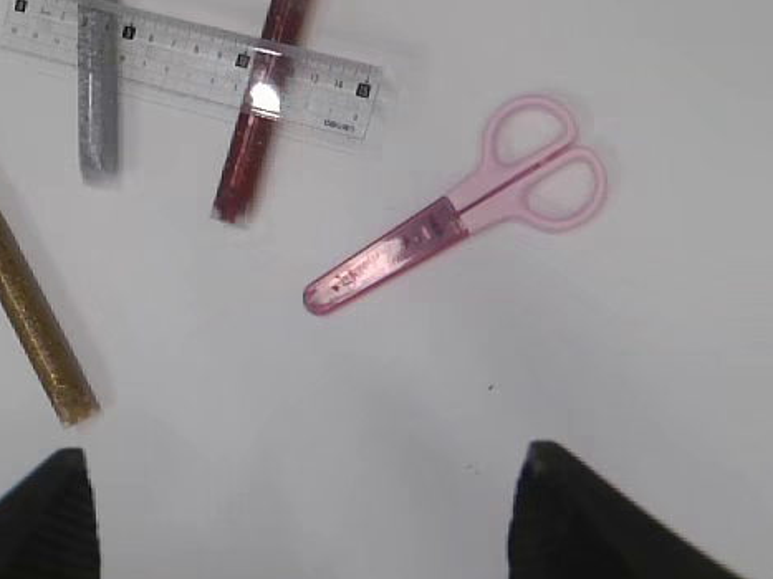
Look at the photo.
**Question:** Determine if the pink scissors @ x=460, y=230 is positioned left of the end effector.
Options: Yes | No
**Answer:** No

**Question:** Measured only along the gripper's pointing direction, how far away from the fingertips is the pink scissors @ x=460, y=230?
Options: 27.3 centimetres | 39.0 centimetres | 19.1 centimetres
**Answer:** 19.1 centimetres

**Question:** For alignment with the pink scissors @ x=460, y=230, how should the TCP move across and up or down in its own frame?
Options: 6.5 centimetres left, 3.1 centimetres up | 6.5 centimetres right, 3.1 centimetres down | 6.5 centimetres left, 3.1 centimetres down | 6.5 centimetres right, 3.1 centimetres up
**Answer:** 6.5 centimetres right, 3.1 centimetres down

